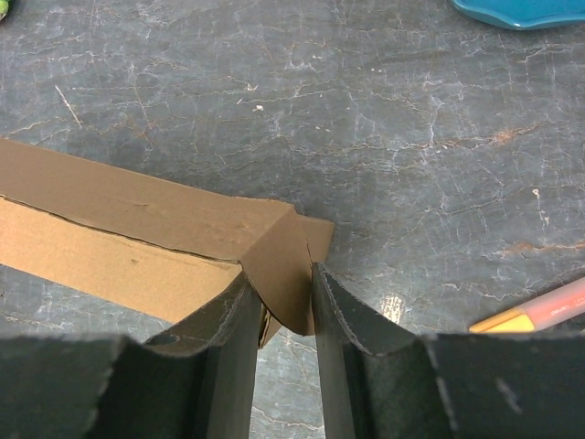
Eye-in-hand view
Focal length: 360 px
The fingertips would come level with the box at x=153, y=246 after a forward move of 1.3 centimeters.
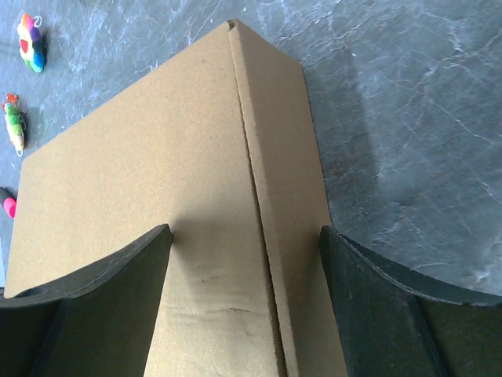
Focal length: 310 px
The fingertips would come level with the box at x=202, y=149 after a forward move of 2.1 centimeters.
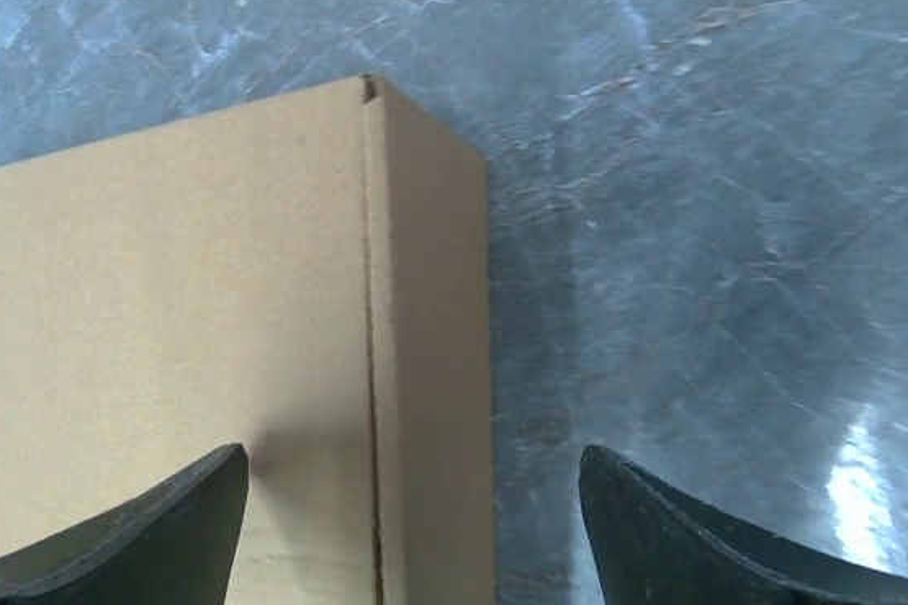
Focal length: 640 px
The fingertips would come level with the box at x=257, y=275 after a forward move of 3.3 centimeters.
